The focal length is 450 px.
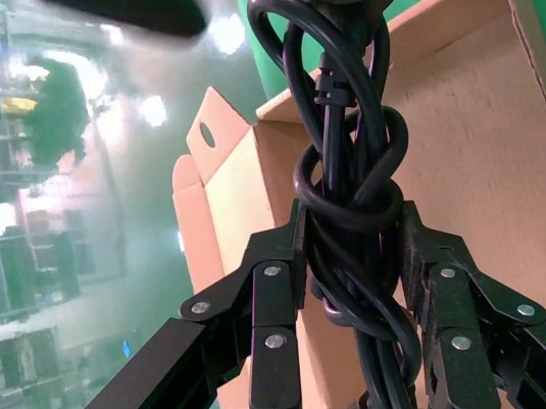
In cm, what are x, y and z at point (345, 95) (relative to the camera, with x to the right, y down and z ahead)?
(2.3, -3.5, 14.0)

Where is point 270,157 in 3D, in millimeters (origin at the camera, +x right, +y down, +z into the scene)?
(0, -33, 317)

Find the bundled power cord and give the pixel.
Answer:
[349, 146]

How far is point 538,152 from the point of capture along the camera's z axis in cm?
22.6

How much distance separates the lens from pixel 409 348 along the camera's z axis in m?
0.143

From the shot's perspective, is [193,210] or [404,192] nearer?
[404,192]

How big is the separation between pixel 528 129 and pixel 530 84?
0.024 metres

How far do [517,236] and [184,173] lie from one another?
13.42 inches

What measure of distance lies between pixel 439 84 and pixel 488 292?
0.187 meters

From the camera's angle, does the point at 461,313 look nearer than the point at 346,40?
Yes

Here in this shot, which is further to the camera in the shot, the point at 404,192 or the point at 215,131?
the point at 215,131

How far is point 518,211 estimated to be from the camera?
0.776 ft

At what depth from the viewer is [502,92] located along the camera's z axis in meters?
0.238

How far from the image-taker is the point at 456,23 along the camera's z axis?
23.2 cm

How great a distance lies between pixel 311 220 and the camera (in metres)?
0.153

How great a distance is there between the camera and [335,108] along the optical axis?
14.2cm

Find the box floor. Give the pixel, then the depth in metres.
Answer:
(487, 115), 0.245 metres

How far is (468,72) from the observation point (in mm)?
250

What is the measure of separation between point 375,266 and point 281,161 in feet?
0.582
